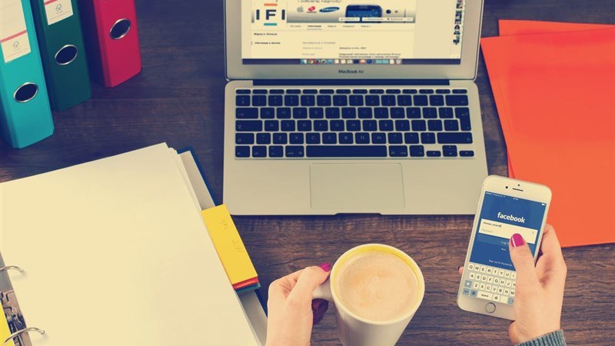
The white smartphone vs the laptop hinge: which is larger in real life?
laptop hinge
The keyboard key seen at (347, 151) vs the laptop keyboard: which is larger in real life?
laptop keyboard
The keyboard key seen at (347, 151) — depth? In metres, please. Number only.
1.31
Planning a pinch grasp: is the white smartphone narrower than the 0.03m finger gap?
Nope
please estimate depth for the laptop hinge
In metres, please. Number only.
1.37
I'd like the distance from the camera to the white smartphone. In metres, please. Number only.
1.21
